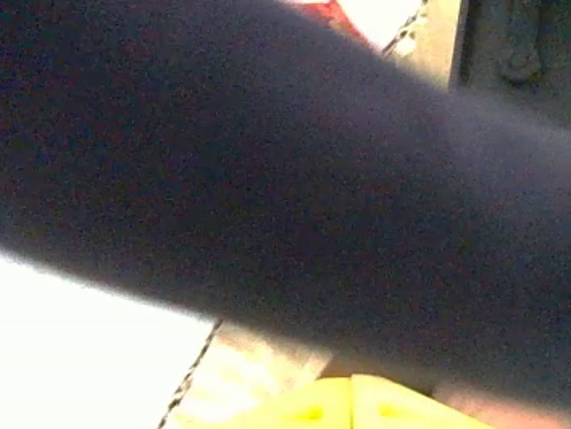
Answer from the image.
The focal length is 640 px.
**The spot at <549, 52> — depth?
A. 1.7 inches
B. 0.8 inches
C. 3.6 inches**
C

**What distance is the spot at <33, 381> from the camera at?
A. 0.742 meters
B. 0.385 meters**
B

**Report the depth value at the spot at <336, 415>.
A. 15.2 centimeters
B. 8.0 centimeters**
B

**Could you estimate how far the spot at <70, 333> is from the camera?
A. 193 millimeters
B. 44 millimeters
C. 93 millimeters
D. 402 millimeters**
D

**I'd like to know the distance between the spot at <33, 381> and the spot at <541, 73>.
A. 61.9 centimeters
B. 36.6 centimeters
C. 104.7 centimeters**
B

